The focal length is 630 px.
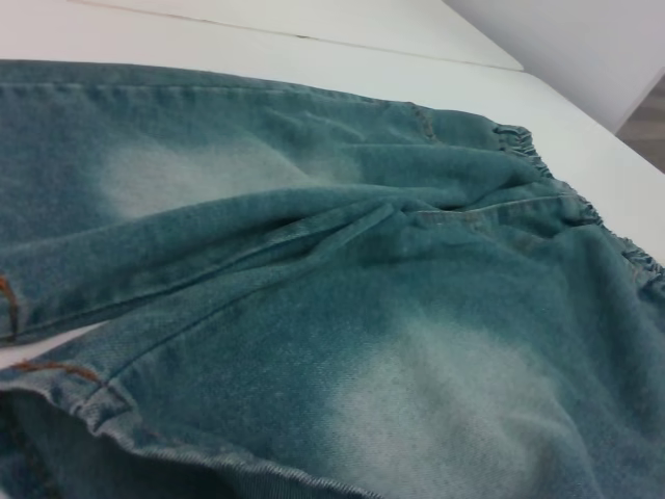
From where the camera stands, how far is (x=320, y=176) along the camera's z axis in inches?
15.42

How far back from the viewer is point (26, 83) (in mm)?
329

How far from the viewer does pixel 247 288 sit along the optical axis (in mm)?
272

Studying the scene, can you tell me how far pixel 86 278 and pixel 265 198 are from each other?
0.312ft

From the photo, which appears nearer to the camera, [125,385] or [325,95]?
[125,385]

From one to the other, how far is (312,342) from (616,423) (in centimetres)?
17.2

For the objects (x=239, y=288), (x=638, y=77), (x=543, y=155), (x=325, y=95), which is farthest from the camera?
(x=638, y=77)

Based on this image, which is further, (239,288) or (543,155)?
(543,155)

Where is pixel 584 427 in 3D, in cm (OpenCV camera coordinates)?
(12.9, 8.7, 31.9)

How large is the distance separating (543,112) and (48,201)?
2.104ft

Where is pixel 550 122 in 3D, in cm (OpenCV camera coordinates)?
(26.3, -15.4, 74.8)

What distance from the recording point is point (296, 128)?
423 millimetres

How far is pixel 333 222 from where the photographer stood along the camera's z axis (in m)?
0.316

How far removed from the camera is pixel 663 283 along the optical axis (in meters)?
0.471

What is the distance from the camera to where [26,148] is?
29.4 cm

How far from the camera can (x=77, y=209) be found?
0.280m

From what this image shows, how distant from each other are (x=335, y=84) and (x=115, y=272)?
34.1 centimetres

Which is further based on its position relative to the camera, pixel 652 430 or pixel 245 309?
pixel 652 430

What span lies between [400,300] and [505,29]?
0.769 m

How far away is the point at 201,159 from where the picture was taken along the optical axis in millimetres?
353

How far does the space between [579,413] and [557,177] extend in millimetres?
337

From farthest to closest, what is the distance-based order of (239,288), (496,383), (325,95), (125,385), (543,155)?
(543,155), (325,95), (496,383), (239,288), (125,385)

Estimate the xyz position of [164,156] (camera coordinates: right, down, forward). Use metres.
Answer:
(-0.086, -0.052, 0.340)
